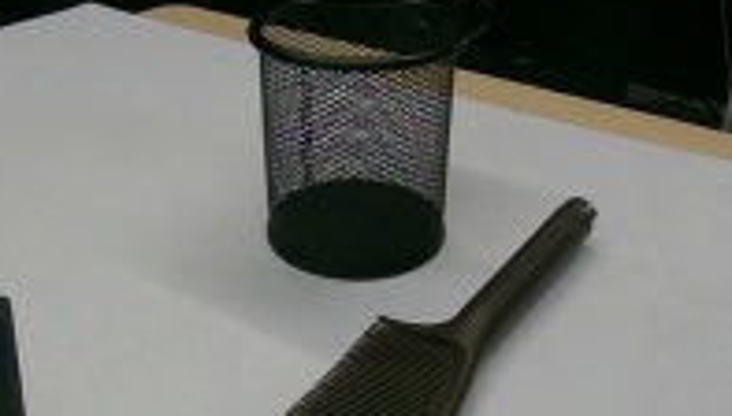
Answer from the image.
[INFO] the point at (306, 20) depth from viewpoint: 14 inches
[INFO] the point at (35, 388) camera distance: 11 inches
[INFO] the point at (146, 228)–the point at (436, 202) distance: 5 inches
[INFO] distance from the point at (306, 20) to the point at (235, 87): 7 inches
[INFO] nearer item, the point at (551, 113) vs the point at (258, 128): The point at (258, 128)
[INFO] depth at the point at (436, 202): 14 inches
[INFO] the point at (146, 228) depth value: 15 inches
